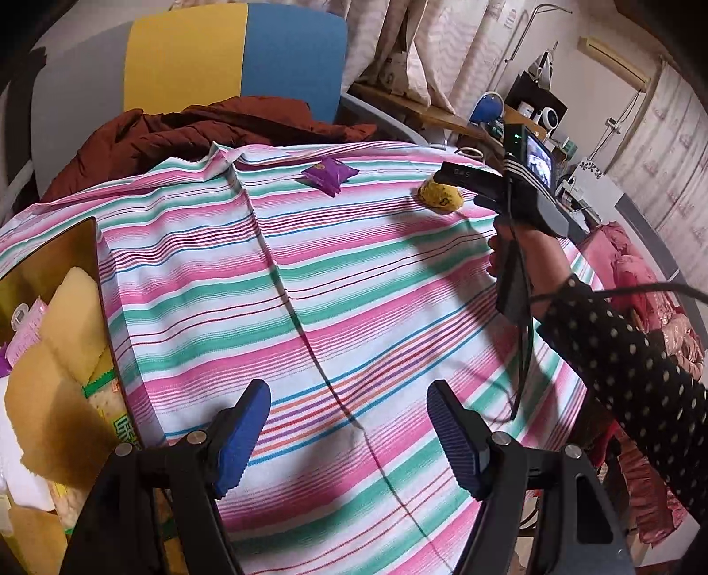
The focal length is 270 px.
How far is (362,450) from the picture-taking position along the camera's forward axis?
15.4 cm

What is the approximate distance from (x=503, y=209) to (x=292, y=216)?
0.693ft

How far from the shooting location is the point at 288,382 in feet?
0.56

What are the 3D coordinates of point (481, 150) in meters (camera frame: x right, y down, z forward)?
(0.874, -1.040, 1.397)

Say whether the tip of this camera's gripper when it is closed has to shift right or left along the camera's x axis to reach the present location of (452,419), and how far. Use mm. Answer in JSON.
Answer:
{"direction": "right", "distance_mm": 37}

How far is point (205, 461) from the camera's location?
65 millimetres

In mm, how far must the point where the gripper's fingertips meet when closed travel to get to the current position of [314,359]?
58

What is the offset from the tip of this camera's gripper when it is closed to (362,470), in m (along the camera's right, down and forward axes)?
(0.010, 0.065, 0.016)

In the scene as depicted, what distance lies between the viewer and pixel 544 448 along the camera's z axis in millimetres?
184

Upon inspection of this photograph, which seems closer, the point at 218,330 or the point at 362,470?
the point at 362,470

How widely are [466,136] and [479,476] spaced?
1425 millimetres

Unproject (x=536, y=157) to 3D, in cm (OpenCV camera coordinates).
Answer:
(19.2, -15.4, 19.3)

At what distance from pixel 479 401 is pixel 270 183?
0.32 m

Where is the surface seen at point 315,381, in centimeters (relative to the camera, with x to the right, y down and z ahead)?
(-2.1, 4.8, 17.5)

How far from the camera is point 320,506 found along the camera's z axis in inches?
5.03

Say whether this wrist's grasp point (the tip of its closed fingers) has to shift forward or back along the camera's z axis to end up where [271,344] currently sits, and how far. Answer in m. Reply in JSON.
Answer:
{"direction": "forward", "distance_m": 0.051}

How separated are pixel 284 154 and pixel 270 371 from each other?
0.955ft

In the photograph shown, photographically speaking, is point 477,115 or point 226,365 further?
point 477,115

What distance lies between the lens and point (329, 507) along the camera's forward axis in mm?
128

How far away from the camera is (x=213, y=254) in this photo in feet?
0.70

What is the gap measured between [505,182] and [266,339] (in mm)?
250

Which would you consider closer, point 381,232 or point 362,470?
point 362,470

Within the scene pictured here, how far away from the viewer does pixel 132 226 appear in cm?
21.2

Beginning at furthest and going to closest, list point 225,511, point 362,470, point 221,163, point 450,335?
point 221,163
point 450,335
point 362,470
point 225,511

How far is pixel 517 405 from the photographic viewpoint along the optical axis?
0.668ft

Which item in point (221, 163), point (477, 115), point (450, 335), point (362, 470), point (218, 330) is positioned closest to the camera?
point (362, 470)

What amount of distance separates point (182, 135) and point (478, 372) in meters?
0.54
